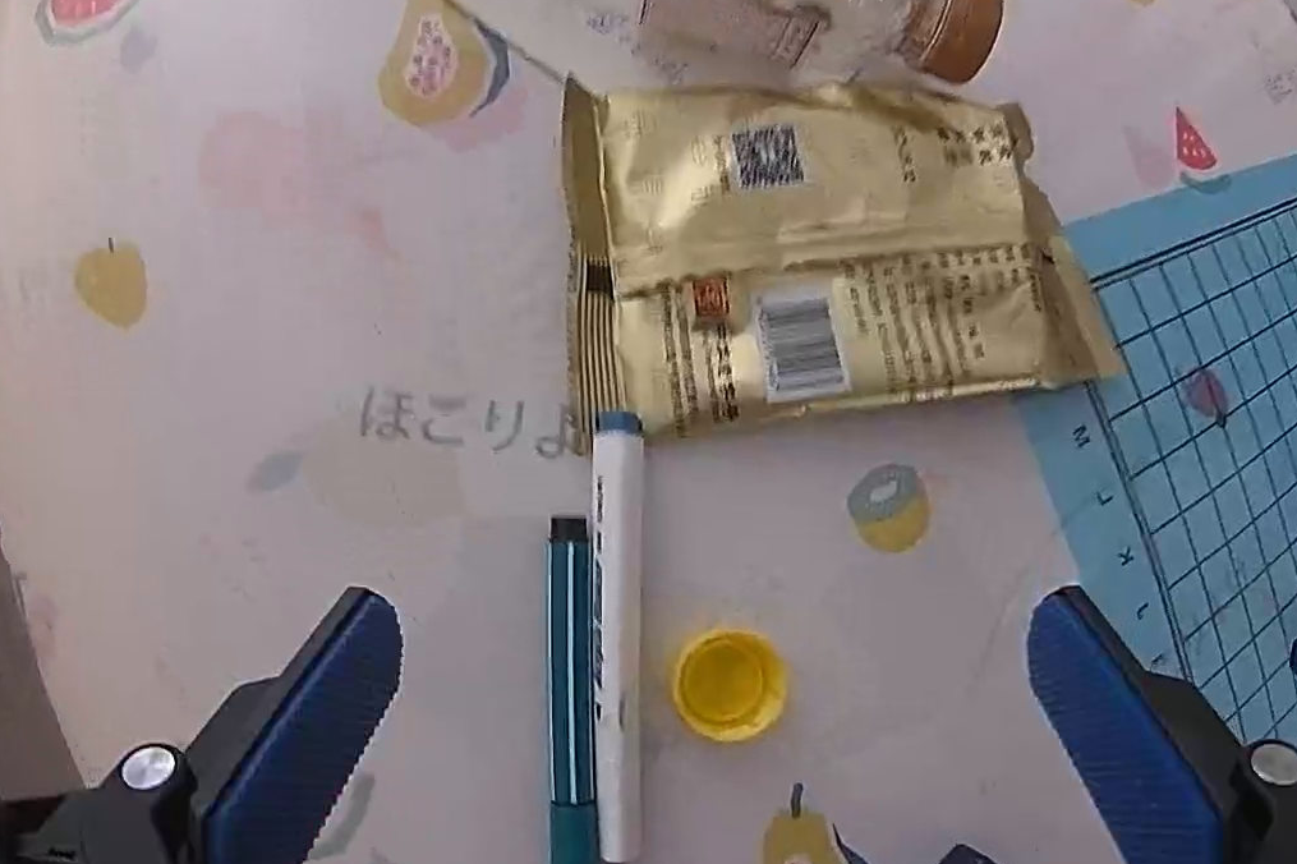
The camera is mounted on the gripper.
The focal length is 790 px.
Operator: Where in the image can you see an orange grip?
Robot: Orange grip not found.
Operator: Give the pixel coordinates of the brown cap.
Robot: (957, 24)
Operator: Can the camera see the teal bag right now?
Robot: No.
Operator: Tell me how wide the yellow bottle cap is.
Robot: Around 0.032 metres.
Operator: Give a pixel on a gold snack wrapper, and its distance along the optical axis in meters.
Robot: (815, 260), 0.218 metres
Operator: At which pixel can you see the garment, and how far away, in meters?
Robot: Can't see any garment.
